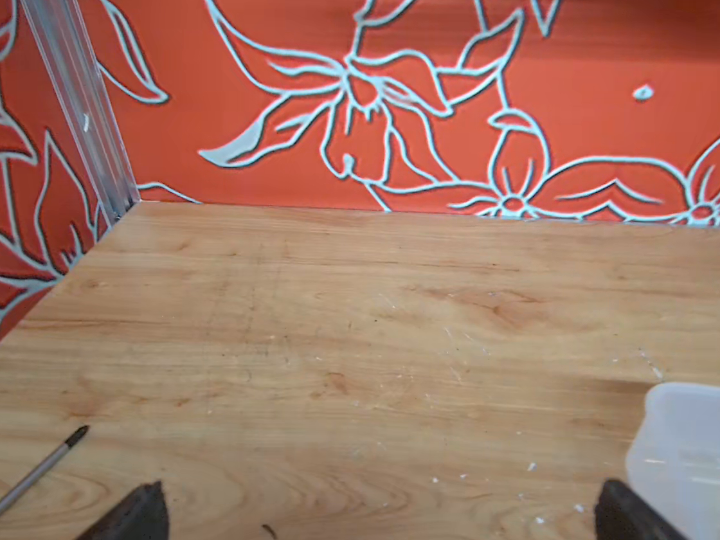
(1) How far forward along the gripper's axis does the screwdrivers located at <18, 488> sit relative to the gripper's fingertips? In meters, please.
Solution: 0.115 m.
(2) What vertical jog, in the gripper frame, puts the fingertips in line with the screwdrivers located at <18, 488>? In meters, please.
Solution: 0.149 m down.
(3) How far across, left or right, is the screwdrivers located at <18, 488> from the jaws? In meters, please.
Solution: 0.218 m to the left.
